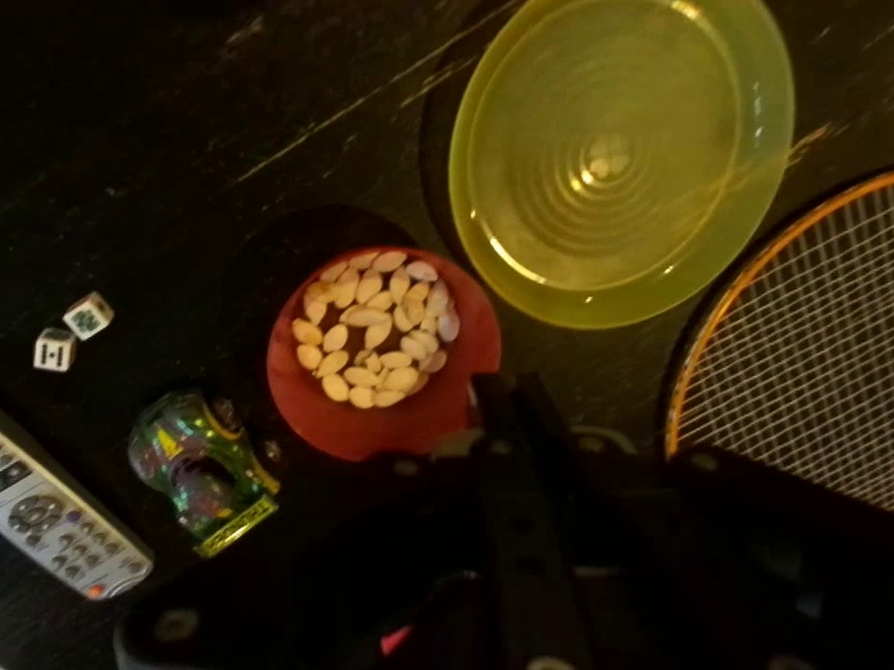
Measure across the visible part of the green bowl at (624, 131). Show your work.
True size ≈ 18.8 cm
Opposite edges: (450, 164), (785, 164)
Size in the image = 785 - 450 = 335 px
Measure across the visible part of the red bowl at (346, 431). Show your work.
True size ≈ 11.8 cm
Opposite edges: (328, 453), (435, 255)
Size in the image = sqrt((435 - 328)^2 + (453 - 255)^2) = 225 px
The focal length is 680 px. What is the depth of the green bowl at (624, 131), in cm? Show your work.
Depth = focal length * true size / size in the image = 680 * 18.8 / 335 = 38.2 cm
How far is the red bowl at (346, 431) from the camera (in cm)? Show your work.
Depth = focal length * true size / size in the image = 680 * 11.8 / 225 = 35.7 cm
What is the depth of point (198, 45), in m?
0.314
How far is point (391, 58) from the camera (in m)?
0.329
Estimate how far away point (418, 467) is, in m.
0.121
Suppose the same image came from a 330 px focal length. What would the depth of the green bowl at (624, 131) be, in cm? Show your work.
Depth = focal length * true size / size in the image = 330 * 18.8 / 335 = 18.5 cm
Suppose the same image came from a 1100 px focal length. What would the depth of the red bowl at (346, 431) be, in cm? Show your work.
Depth = focal length * true size / size in the image = 1100 * 11.8 / 225 = 57.7 cm
